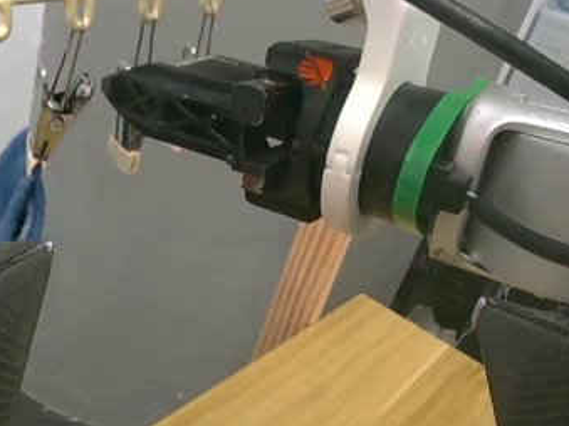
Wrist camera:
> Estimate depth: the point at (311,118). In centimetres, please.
It's about 21.9 cm away.
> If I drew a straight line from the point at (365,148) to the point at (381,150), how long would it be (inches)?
That's roughly 0.2 in.
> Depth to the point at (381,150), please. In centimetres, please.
About 20.9 cm.
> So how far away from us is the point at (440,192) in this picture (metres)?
About 0.204 m from the camera.
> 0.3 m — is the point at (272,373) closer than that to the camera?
no
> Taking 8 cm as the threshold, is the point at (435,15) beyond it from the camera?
yes
